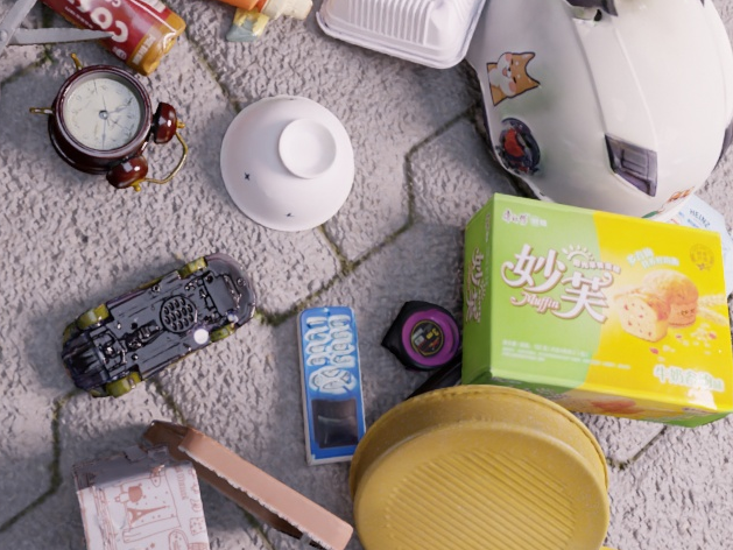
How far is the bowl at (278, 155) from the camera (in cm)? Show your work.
Opposite edges: (287, 95), (287, 231)
Physical span ≈ 11.2 cm
Apparent span = 231 − 95 = 136 px
Focal length ≈ 1070 px
Distance from the camera = focal length × physical span / apparent span = 1070 × 11.2 / 136 = 88.1 cm
